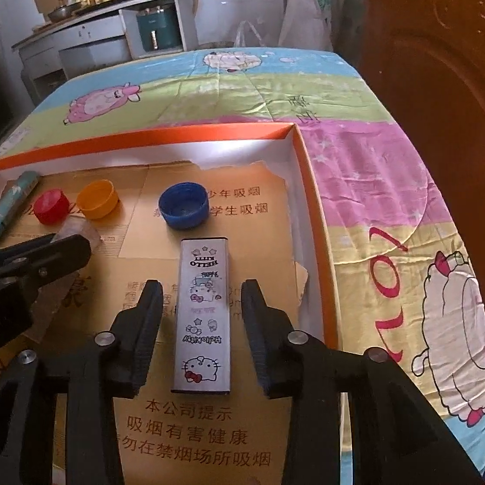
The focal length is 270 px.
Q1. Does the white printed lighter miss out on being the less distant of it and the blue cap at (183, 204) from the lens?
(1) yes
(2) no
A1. (2)

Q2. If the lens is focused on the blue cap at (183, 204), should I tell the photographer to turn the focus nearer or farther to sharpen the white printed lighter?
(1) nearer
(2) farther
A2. (1)

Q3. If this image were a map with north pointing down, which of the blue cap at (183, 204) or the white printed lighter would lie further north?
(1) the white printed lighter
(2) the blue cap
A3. (1)

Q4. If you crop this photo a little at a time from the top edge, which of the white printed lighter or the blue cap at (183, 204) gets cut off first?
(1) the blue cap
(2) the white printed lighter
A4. (1)

